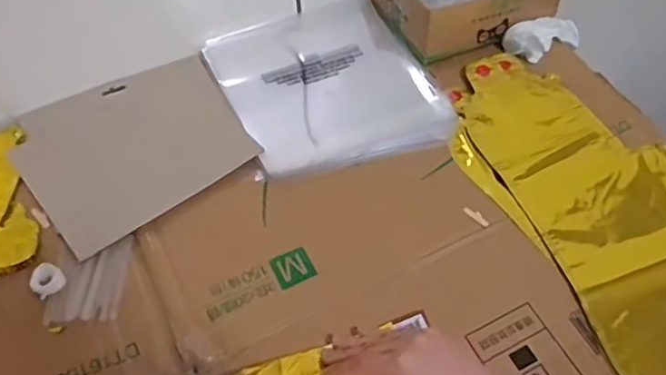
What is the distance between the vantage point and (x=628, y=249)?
560 millimetres

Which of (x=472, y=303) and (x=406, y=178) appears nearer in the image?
(x=472, y=303)

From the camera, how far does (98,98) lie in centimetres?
69.3

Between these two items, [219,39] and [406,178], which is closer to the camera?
[406,178]

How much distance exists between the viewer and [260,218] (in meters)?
0.591

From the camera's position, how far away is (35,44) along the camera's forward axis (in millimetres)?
661

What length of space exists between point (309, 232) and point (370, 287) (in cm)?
7.7

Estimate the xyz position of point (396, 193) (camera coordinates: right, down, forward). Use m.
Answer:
(0.062, 0.006, 0.605)

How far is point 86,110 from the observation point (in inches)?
26.87

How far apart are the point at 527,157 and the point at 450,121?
88 millimetres

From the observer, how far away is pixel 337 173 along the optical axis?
620 millimetres

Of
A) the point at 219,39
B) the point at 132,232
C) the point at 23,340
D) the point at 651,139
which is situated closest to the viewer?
the point at 23,340

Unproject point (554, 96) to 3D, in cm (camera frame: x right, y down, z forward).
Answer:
(24.1, -9.8, 67.2)

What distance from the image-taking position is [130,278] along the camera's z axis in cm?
56.1

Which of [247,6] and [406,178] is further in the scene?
[247,6]

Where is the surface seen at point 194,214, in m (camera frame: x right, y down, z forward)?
(-0.128, 0.026, 0.599)

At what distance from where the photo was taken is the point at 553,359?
1.668ft

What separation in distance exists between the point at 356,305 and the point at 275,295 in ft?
0.232

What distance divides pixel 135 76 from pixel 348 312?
37.0 cm

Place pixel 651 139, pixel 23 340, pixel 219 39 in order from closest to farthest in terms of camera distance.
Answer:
pixel 23 340 → pixel 651 139 → pixel 219 39

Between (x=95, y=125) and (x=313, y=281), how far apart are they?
11.48 inches

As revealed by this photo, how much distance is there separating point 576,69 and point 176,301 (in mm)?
504

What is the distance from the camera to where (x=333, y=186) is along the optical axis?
610 millimetres
